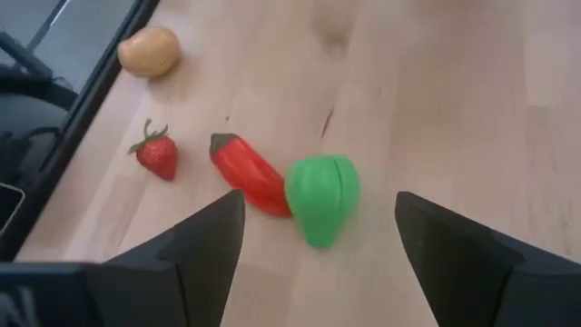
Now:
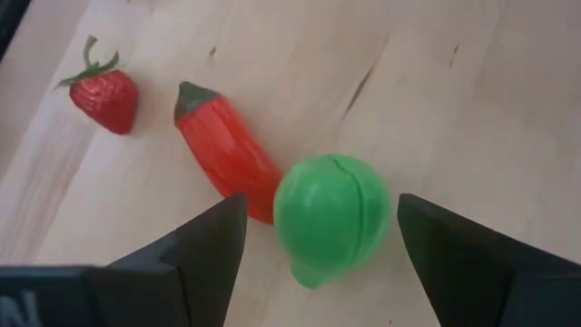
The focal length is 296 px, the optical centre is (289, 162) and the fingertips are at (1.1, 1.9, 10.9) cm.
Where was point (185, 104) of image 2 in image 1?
[217, 144]
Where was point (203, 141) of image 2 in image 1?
[230, 165]
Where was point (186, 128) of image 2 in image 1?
[218, 158]
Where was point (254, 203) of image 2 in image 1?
[273, 204]
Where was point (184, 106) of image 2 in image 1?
[216, 145]
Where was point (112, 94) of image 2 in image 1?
[165, 150]
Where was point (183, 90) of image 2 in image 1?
[214, 139]
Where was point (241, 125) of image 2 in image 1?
[255, 152]
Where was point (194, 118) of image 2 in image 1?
[224, 150]
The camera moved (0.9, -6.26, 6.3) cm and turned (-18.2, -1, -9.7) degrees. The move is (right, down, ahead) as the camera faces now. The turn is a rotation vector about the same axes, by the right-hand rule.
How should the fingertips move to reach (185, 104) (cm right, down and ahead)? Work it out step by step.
In image 1: (217, 144)
Lens distortion: small
Corrected for the turn = (217, 144) rotated by (18.2, 1, 9.7) degrees = (230, 32)
Parallax in y = 32 - 104 = -72 px
Pixels from centre = 32 - 162 = -130 px
Depth = (focal length × move down - pixels from centre × move ahead) / parallax = (296 × (-6.26) - (-130) × 6.3) / (-72) = (-1852.96 - (-819)) / (-72) = -1033.96 / (-72) = 14.4 cm
Right of the camera = (x - centre x) × depth / focal length = (185 - 289) × 14.4 / 296 = -5.1 cm
Down from the camera = (y - centre y) × depth / focal length = (104 - 162) × 14.4 / 296 = -2.8 cm
Offset = (right, down, depth) - fingertips = (-5.1, -2.8, 14.4) - (1.1, 1.9, 10.9) = (-6.2, -4.7, 3.5) cm
Would closing now pinch that exact spot? no
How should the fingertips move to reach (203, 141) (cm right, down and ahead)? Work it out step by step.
In image 1: (230, 165)
Lens distortion: small
Corrected for the turn = (230, 165) rotated by (18.2, 1, 9.7) degrees = (241, 58)
Parallax in y = 58 - 141 = -83 px
Pixels from centre = 58 - 162 = -104 px
Depth = (focal length × move down - pixels from centre × move ahead) / parallax = (296 × (-6.26) - (-104) × 6.3) / (-83) = (-1852.96 - (-655.2)) / (-83) = -1197.76 / (-83) = 14.4 cm
Right of the camera = (x - centre x) × depth / focal length = (203 - 289) × 14.4 / 296 = -4.2 cm
Down from the camera = (y - centre y) × depth / focal length = (141 - 162) × 14.4 / 296 = -1.0 cm
Offset = (right, down, depth) - fingertips = (-4.2, -1.0, 14.4) - (1.1, 1.9, 10.9) = (-5.3, -2.9, 3.5) cm
Would closing now pinch that exact spot? no
